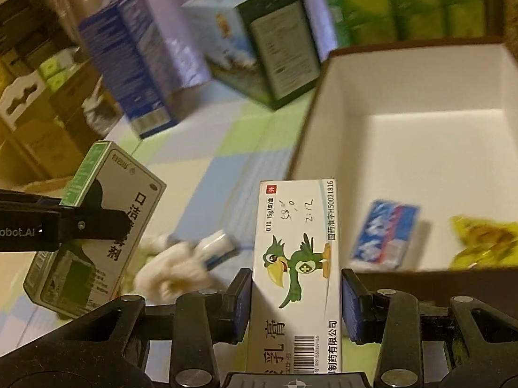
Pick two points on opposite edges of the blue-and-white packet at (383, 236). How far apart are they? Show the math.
True span: about 4.9 cm
Opposite edges: (361, 228), (408, 245)
Apparent span = sqrt((408 - 361)^2 + (245 - 228)^2) = 50 px
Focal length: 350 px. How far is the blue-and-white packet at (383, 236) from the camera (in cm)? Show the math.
Depth = focal length * true span / apparent span = 350 * 4.9 / 50 = 34.3 cm
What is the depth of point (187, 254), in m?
0.385
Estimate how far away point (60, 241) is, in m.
0.147
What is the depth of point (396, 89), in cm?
47.6
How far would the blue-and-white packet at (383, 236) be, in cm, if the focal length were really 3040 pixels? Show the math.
Depth = focal length * true span / apparent span = 3040 * 4.9 / 50 = 297.9 cm
